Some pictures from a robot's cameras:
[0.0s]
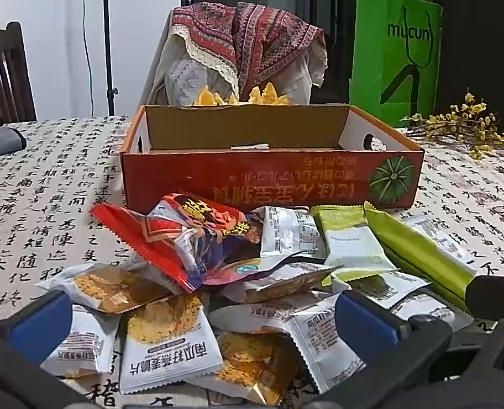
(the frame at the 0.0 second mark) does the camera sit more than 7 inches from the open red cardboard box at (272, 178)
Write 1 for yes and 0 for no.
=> 1
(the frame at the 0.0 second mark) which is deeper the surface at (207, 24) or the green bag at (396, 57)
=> surface at (207, 24)
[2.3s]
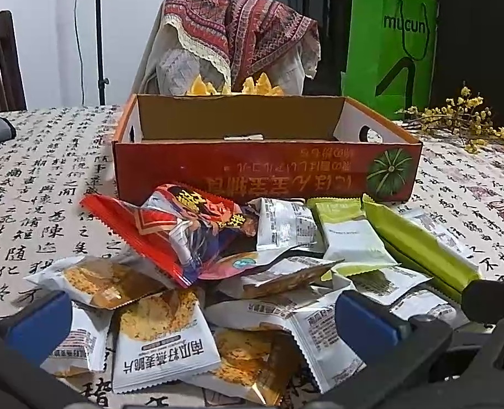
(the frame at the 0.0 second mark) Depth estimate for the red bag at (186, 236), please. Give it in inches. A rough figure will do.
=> 11
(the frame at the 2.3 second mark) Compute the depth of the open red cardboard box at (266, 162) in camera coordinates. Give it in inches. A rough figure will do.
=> 16
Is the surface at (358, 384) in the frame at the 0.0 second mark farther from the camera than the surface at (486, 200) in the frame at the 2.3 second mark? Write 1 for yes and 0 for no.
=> 0
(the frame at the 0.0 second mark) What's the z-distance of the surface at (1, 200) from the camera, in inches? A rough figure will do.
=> 17
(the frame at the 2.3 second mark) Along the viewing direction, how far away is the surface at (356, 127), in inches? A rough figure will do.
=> 23
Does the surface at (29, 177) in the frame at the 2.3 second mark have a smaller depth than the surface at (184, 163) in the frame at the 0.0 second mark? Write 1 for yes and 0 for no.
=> 0
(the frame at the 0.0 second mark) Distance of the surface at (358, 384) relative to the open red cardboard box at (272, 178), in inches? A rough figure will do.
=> 14
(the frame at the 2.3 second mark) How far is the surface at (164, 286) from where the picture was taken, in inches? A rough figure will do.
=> 11
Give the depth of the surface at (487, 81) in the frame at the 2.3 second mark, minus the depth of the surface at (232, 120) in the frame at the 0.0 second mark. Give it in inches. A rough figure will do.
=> 4
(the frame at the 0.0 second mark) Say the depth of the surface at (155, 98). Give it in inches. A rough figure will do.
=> 53
